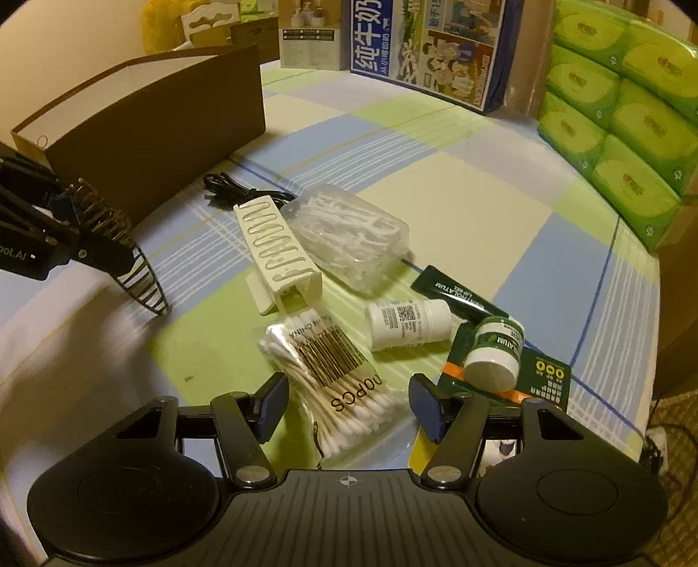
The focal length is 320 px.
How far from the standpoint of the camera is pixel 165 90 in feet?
0.681

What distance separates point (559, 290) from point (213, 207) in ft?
1.013

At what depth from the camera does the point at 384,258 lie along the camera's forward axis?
21.5 cm

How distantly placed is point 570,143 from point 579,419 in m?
0.382

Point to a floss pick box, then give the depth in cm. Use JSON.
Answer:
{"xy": [349, 236], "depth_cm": 22.3}

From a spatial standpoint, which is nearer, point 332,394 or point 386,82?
point 332,394

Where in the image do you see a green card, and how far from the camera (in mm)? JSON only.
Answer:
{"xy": [545, 380], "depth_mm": 181}

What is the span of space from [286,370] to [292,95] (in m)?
0.467

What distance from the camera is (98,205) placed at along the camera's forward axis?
135 millimetres

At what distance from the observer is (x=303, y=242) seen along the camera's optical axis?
234 millimetres

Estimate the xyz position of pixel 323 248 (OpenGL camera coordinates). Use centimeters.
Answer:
(-1.8, 3.7, -22.5)

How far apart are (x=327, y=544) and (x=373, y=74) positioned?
2.126ft

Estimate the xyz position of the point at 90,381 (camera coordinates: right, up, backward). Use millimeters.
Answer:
(-178, -55, -167)

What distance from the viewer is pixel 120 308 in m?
0.203

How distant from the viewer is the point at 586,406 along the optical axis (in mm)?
170

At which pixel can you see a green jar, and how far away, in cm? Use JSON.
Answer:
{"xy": [495, 353], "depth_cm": 16.2}

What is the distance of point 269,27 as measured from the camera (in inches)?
37.91

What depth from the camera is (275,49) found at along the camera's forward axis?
3.522 feet

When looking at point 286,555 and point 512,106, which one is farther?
point 512,106

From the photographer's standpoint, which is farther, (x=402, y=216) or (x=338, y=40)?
(x=338, y=40)

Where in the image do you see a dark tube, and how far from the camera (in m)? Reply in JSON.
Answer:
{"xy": [458, 297], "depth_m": 0.210}

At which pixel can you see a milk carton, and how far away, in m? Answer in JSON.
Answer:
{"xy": [428, 44], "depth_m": 0.387}

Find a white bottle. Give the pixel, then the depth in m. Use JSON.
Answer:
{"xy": [408, 325], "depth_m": 0.178}
